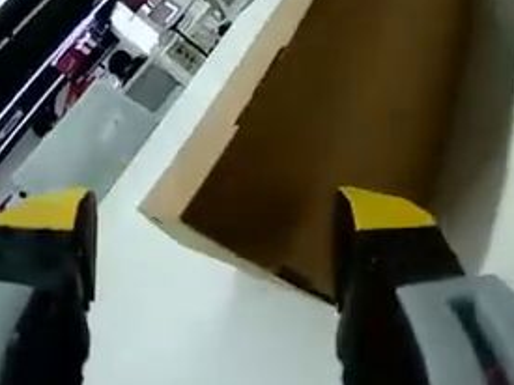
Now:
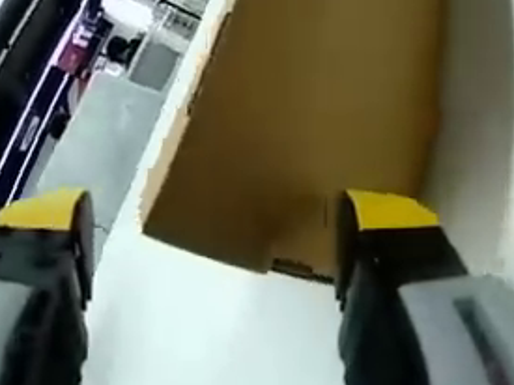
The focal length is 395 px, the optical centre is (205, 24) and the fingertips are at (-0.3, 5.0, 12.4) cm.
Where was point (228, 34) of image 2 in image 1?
[279, 65]
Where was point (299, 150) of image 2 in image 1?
[313, 173]
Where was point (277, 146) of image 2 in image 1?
[295, 175]
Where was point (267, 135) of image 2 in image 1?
[289, 163]
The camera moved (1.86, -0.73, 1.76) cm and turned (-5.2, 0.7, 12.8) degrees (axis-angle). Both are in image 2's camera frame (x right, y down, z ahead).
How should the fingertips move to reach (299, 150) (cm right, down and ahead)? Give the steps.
Match in image 1: (313, 173)
Lens distortion: too large to triangulate
Estimated depth ≈ 13.4 cm
Right of the camera ≈ 3.4 cm
Down from the camera ≈ 4.5 cm
Offset = (right, down, depth) - fingertips = (3.4, 4.5, 13.4) - (-0.3, 5.0, 12.4) = (3.7, -0.5, 1.0) cm
Is that point where the fingertips would close? maybe
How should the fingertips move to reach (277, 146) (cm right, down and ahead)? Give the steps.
Match in image 1: (295, 175)
Lens distortion: too large to triangulate
Estimated depth ≈ 13.1 cm
Right of the camera ≈ 2.5 cm
Down from the camera ≈ 4.3 cm
Offset = (right, down, depth) - fingertips = (2.5, 4.3, 13.1) - (-0.3, 5.0, 12.4) = (2.8, -0.7, 0.7) cm
Is that point where the fingertips would close? maybe
